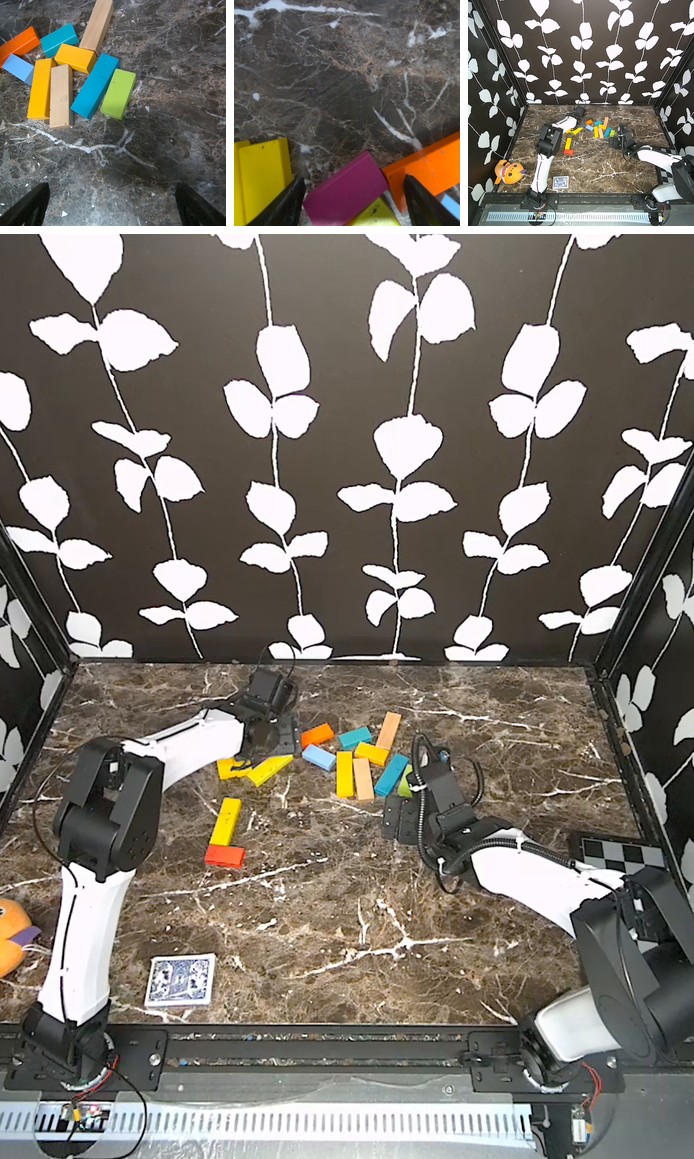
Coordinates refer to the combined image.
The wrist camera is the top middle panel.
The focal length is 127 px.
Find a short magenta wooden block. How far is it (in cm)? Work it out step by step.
Location: (344, 190)
Endpoints: (331, 176), (358, 213)
Size in pixels = sqrt((358 - 331)**2 + (213 - 176)**2) = 46 px
True size ~ 3.3 cm
Depth = focal length * true size / size in pixels = 127 * 3.3 / 46 = 9.1 cm
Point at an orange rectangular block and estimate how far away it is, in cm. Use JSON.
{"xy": [442, 162], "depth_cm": 10.0}
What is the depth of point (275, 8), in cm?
12.1
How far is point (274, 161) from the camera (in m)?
0.093
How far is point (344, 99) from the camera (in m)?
0.115
